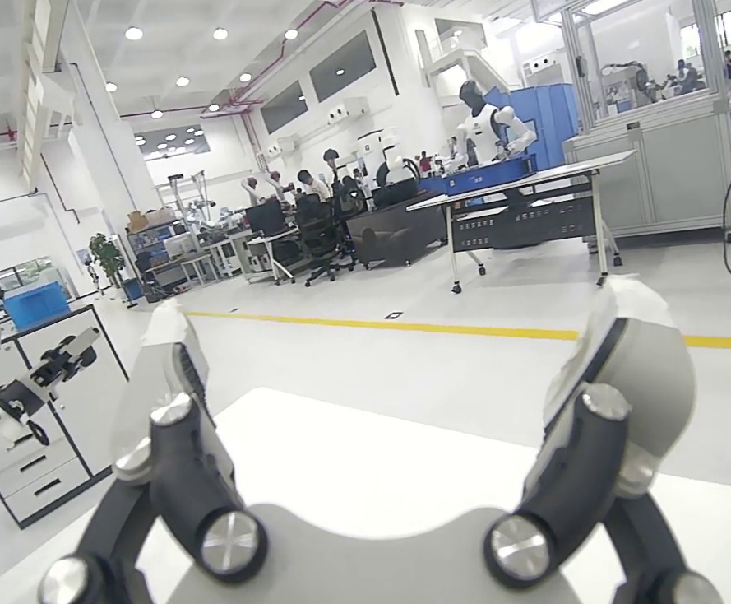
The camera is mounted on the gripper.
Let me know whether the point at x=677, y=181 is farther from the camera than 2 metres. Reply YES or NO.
YES
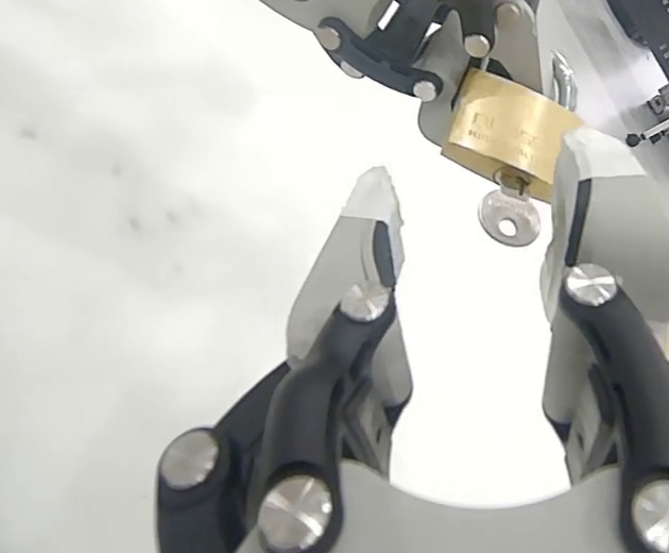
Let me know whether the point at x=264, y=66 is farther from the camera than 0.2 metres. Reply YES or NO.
YES
